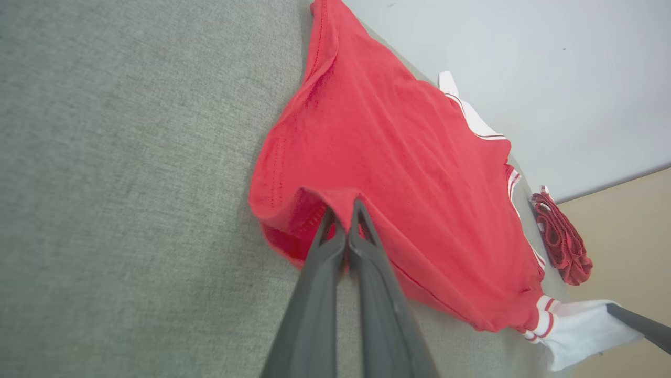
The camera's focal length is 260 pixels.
(1) distance camera the surface at (x=353, y=44)
[A] 24.1 cm [B] 84.7 cm [C] 45.2 cm
Solution: A
(2) distance camera the surface at (x=71, y=178)
[A] 9.7 cm [B] 6.1 cm [C] 15.3 cm
Solution: A
(3) distance camera the surface at (x=79, y=215)
[A] 4.8 cm [B] 3.4 cm [C] 9.6 cm [D] 6.8 cm
Solution: C
(4) distance camera the surface at (x=168, y=108)
[A] 12.7 cm [B] 23.3 cm
Solution: A
(5) distance camera the surface at (x=211, y=66)
[A] 15.0 cm [B] 6.8 cm
Solution: A
